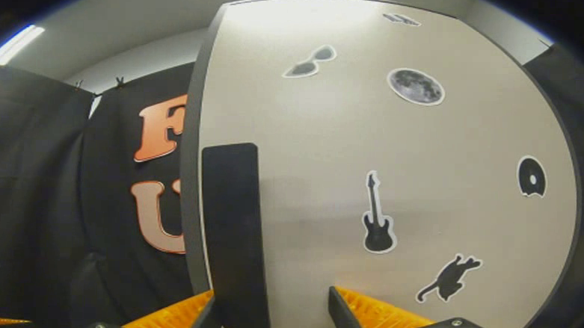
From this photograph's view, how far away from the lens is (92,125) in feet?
2.737

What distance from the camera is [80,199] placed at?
74.5cm

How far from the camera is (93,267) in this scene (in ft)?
2.263

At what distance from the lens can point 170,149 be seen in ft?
2.430

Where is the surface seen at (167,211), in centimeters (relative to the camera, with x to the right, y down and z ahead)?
(-41.3, 16.6, 69.8)

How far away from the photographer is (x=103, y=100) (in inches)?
34.44

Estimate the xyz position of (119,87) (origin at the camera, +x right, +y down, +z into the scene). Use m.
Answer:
(-0.826, -0.471, 0.900)

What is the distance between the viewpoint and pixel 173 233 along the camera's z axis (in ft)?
2.249

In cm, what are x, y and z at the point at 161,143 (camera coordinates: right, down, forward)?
(-44.6, -9.4, 74.1)

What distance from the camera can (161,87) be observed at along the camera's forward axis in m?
0.810

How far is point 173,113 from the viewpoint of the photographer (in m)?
0.775

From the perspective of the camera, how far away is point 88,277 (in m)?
0.665
